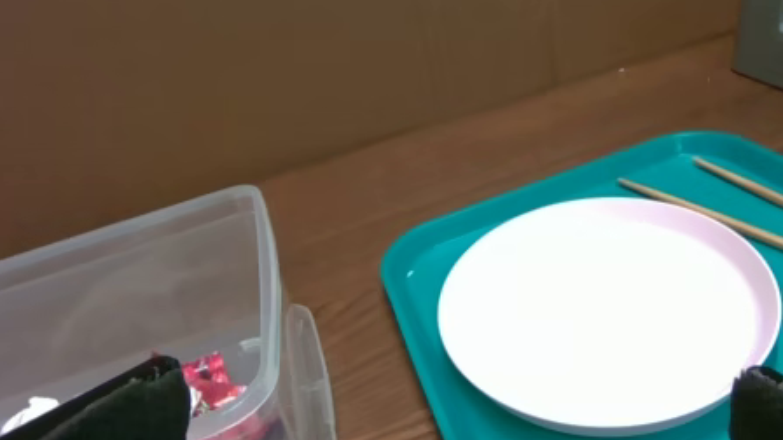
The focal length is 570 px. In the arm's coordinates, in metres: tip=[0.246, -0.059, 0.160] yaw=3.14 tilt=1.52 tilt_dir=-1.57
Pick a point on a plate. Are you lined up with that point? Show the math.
Plate: pixel (610, 299)
Where the gripper would land if it went straight down: below the image
Gap right in the image ≈ 0.061 m
Gap up in the image ≈ 0.196 m
Image right, in the arm's axes = (cos(yaw), sin(yaw)) = (cos(3.14), sin(3.14)) = (-1.000, 0.002)
Image up, in the arm's axes = (-sin(yaw), cos(yaw)) = (-0.002, -1.000)
Move = gap right * image right + gap up * image up = 0.061 * (-1.000, 0.002) + 0.196 * (-0.002, -1.000) = (-0.061, -0.196) m
Target = tip + move = (0.246, -0.059) + (-0.061, -0.196) = (0.185, -0.255) m
Length of the move = sqrt((-0.061)^2 + (-0.196)^2) = 0.205 m
Lined up (within 0.02 m)? 0.205 >= 0.02, so no
